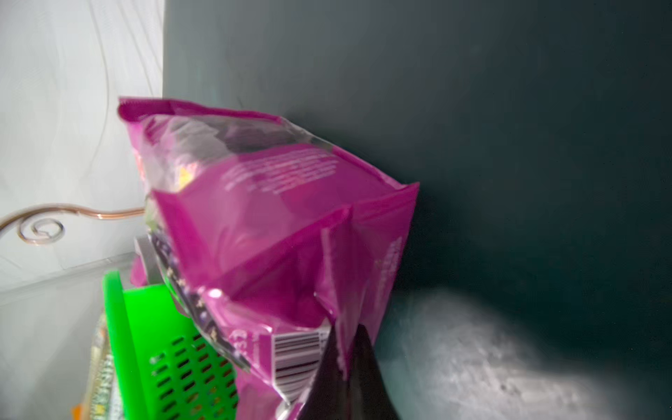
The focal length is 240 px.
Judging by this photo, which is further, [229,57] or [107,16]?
[107,16]

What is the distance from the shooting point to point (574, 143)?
0.200ft

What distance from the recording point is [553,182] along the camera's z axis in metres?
0.065

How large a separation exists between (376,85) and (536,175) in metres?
0.062

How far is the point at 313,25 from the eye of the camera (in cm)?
11.2

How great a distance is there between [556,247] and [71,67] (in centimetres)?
53.3

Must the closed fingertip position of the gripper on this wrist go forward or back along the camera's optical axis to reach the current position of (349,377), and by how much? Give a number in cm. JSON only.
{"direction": "back", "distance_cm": 2.9}

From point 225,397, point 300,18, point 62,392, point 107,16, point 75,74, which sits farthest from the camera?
point 62,392

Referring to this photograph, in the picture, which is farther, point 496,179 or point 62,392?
point 62,392

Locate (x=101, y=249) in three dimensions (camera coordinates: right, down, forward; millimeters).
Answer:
(-692, 117, 678)

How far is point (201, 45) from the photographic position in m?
0.219

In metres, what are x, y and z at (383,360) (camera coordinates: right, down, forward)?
(0.021, 0.074, 0.121)

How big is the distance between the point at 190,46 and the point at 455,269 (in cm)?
30.6

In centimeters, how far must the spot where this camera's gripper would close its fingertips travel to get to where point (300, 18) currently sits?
14.1

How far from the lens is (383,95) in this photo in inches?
3.69

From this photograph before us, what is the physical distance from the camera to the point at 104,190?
51.2cm

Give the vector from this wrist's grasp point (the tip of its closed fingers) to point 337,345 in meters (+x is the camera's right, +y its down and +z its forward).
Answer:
(-0.002, -0.012, -0.025)

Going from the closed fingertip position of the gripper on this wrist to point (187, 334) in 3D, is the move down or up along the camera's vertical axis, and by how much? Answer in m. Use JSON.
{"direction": "down", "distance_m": 0.037}

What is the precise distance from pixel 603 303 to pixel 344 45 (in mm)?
119

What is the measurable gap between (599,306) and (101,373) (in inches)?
12.20

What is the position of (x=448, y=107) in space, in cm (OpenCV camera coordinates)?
(3.6, -3.1, 8.0)

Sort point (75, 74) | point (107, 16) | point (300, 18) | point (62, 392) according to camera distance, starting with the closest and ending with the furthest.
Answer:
point (300, 18)
point (107, 16)
point (75, 74)
point (62, 392)

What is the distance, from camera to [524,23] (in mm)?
64

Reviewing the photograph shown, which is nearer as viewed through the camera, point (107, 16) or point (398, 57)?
point (398, 57)

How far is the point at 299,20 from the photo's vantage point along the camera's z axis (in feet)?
0.388

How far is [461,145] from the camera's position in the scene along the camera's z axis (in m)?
0.079
